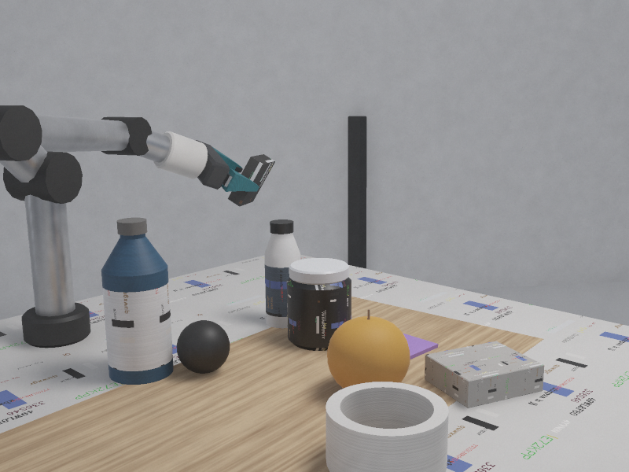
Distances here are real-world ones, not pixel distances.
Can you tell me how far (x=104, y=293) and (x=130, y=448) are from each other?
0.603ft

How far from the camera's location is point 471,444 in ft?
2.041

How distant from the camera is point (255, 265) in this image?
48.40 inches

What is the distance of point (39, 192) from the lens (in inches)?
32.39

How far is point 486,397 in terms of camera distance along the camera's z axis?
0.696 metres

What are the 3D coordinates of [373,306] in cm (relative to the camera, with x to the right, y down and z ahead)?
(8.1, 9.7, 100.2)

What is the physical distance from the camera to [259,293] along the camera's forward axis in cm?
107.1

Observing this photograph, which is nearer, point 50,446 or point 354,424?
point 354,424

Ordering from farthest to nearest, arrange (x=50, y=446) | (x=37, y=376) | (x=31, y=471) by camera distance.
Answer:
(x=37, y=376) > (x=50, y=446) > (x=31, y=471)

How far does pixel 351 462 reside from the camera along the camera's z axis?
55.5cm

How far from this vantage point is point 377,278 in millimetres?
1140

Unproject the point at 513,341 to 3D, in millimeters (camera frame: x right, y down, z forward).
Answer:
(238, 126, 862)

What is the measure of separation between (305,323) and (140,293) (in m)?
0.197

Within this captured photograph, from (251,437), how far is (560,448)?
0.871 ft

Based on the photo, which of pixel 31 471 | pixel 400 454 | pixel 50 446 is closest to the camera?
pixel 400 454

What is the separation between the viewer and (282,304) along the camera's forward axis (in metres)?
0.910

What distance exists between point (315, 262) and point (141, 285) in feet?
0.723

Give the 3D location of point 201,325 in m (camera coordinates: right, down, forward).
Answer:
(-0.119, 0.094, 0.764)

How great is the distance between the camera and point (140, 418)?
2.222 feet

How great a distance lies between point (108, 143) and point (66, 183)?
0.667ft

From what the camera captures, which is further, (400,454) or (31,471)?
(31,471)

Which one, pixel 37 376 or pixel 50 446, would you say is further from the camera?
pixel 37 376

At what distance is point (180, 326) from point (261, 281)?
22.6cm
